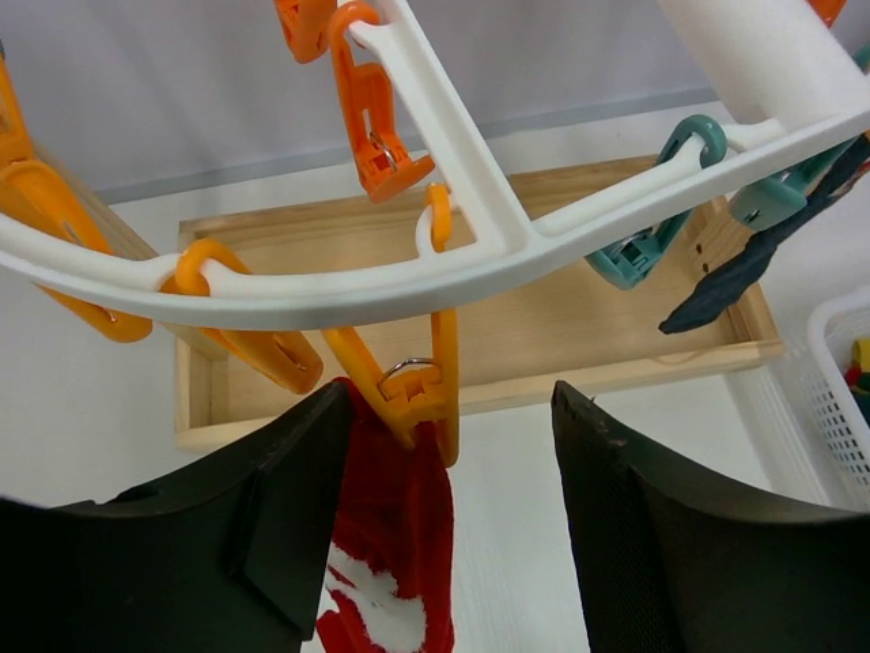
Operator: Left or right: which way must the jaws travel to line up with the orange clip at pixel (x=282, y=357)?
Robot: left
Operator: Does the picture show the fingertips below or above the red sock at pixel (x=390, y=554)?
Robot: above
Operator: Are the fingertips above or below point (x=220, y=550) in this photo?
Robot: above
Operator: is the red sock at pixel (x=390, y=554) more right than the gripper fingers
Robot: no
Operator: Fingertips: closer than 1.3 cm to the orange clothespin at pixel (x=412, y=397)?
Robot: no
